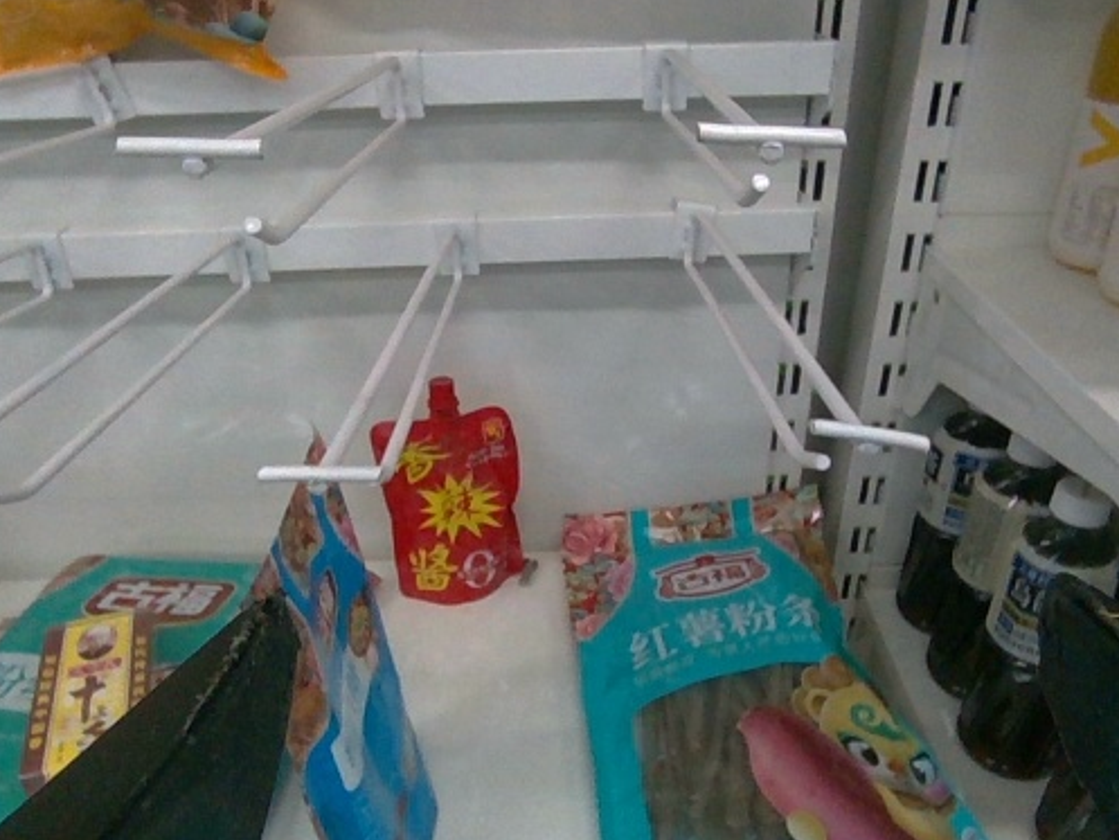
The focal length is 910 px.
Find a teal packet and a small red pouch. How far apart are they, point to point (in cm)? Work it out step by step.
Teal packet: pixel (777, 816), depth: about 45.8 cm
Small red pouch: pixel (453, 489), depth: about 63.3 cm
Gap across the image: about 24.3 cm
Depth gap = 63.3 - 45.8 = 17.5 cm
Straight-line distance = sqrt(gap across the image^2 + depth gap^2) = sqrt(24.3^2 + 17.5^2) = 29.9 cm
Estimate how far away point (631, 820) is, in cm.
48.4
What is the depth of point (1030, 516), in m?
0.552
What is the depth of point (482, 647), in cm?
63.2
